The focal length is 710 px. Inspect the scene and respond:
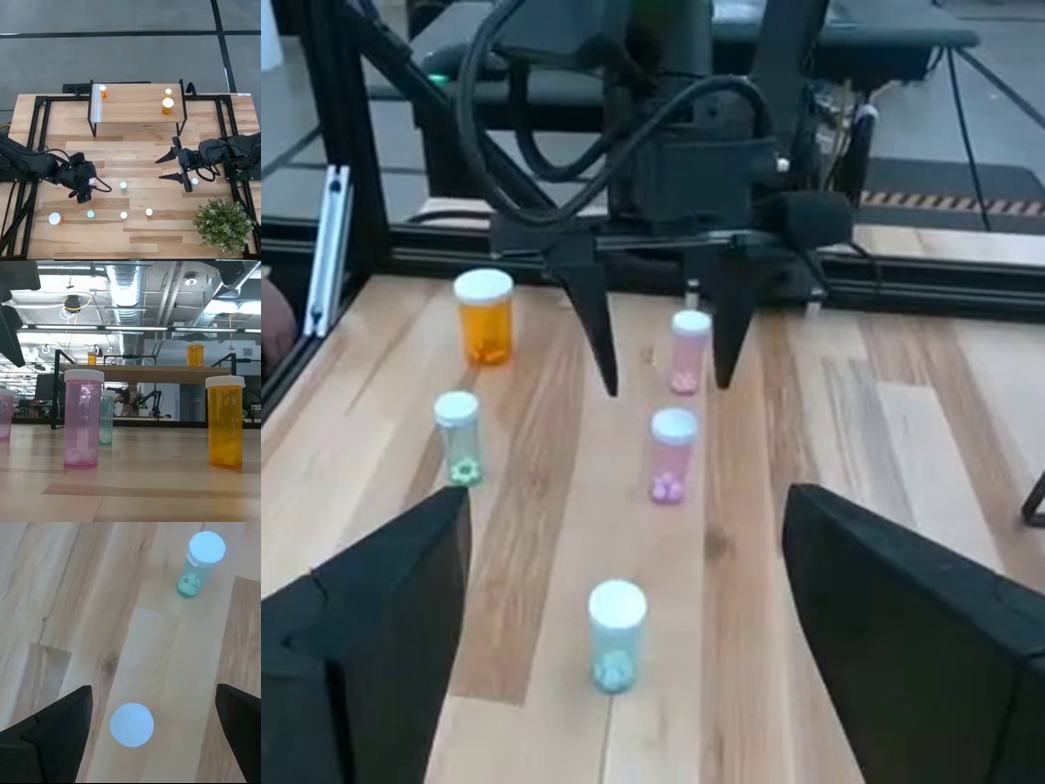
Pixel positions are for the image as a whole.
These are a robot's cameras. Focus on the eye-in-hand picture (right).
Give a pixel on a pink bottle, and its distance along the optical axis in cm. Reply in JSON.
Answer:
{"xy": [689, 346], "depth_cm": 52.4}

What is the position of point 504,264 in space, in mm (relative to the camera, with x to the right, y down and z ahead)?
(-144, -122, 660)

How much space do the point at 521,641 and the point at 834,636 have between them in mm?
315

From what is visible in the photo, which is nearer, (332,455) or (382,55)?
(332,455)

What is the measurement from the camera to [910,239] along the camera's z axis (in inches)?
30.76

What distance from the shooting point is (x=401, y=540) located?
8.1 cm

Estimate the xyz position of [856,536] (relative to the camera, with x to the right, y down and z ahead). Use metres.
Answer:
(0.024, 0.017, 0.087)

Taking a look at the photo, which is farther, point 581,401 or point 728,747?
point 581,401

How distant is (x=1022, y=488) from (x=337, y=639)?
1.699 feet

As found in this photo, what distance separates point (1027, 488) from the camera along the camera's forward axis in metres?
0.50

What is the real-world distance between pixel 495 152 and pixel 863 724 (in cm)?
58.4

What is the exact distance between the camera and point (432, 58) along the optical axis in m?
0.93

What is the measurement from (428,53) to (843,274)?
0.66 m

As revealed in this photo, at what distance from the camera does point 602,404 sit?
0.53m

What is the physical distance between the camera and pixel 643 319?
630mm

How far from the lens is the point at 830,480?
0.49 metres

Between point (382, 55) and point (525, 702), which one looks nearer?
point (525, 702)

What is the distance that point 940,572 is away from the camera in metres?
0.08
